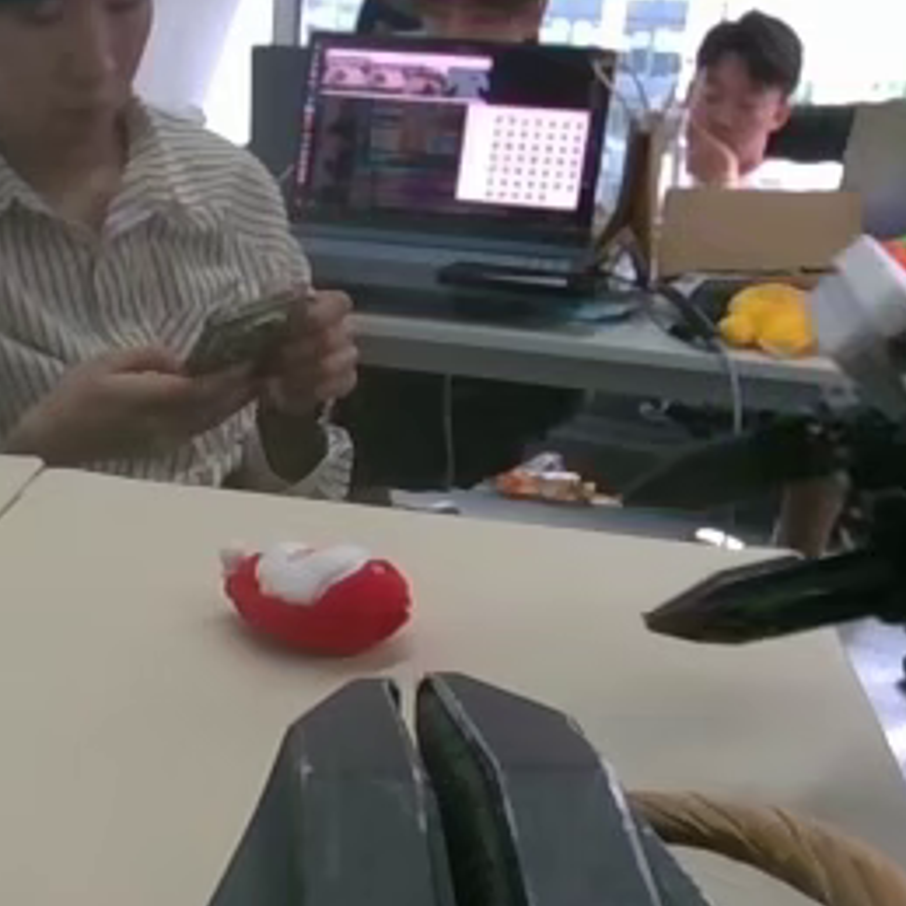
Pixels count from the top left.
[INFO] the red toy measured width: 1.7in
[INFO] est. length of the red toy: 3.0in
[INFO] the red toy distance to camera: 22.6in
